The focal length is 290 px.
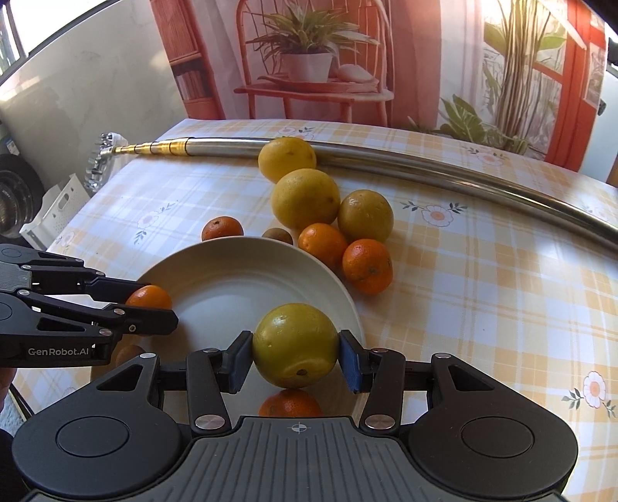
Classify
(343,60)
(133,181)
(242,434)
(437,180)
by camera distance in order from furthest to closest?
1. (343,60)
2. (133,181)
3. (437,180)
4. (242,434)

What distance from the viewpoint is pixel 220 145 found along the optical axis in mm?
362

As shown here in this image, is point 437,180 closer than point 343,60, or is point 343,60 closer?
point 437,180

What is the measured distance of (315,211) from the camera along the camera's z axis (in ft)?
0.73

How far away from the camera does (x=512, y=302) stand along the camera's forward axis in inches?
7.13

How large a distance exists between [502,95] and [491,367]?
0.60 m

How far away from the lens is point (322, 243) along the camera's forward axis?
0.689 ft

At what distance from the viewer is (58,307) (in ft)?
0.38

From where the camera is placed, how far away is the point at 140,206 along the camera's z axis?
0.34 m

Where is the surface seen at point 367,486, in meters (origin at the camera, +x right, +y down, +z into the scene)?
(0.013, 0.038, 0.039)

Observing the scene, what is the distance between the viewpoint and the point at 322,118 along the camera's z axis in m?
0.71

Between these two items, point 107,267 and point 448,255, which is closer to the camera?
point 448,255

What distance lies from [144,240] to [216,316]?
6.06 inches

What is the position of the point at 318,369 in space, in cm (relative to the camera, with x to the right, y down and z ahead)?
(1.0, 4.5, 12.3)

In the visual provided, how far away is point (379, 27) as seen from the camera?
0.44 meters

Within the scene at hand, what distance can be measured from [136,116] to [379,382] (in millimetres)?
1387

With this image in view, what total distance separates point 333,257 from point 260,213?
112 mm

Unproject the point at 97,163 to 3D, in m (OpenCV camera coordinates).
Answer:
(-0.461, -0.245, 0.519)

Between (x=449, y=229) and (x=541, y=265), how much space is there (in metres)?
0.10

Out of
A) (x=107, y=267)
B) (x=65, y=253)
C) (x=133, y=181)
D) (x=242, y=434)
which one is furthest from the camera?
(x=133, y=181)

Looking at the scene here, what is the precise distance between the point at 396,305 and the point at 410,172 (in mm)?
149

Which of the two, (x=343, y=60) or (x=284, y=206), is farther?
(x=343, y=60)

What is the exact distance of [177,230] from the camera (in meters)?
0.29
